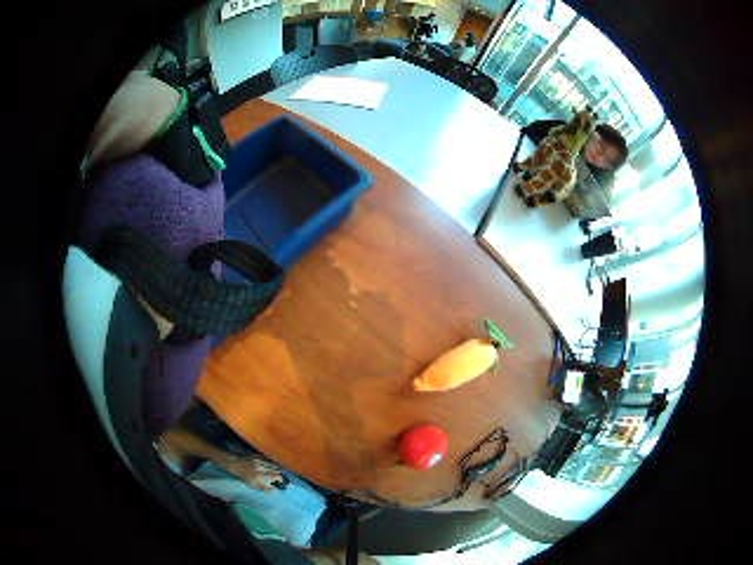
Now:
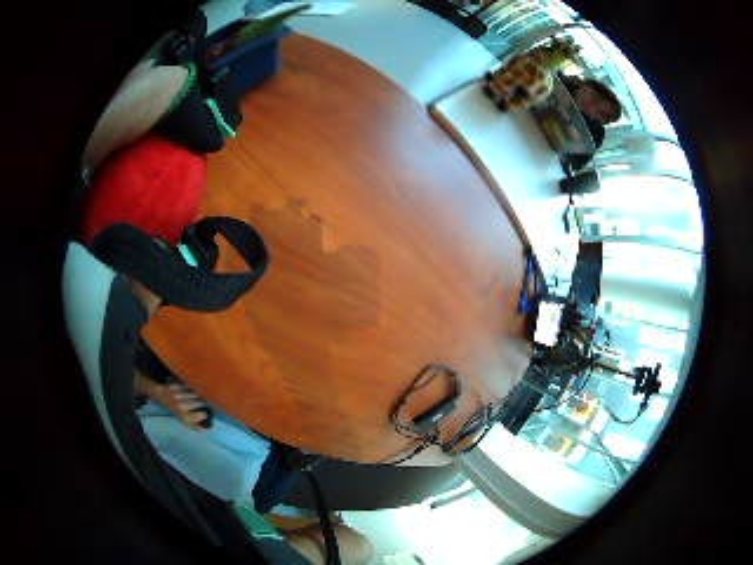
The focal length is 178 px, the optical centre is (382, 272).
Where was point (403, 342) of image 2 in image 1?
[464, 426]
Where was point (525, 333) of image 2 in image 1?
[556, 396]
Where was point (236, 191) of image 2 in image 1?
[347, 341]
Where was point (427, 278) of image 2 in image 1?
[481, 382]
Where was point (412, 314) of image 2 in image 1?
[471, 407]
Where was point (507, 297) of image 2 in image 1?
[539, 375]
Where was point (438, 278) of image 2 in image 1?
[489, 380]
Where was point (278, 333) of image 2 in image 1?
[382, 432]
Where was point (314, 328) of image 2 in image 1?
[407, 427]
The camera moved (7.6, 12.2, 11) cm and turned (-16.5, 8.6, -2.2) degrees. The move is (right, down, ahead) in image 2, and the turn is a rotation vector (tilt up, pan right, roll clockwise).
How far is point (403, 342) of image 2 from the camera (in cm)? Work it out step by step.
In image 1: (464, 426)
Lens distortion: too large to triangulate
Estimated depth ≈ 24.8 cm
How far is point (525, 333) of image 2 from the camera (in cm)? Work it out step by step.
In image 1: (556, 396)
Lens distortion: too large to triangulate
Estimated depth ≈ 39.1 cm
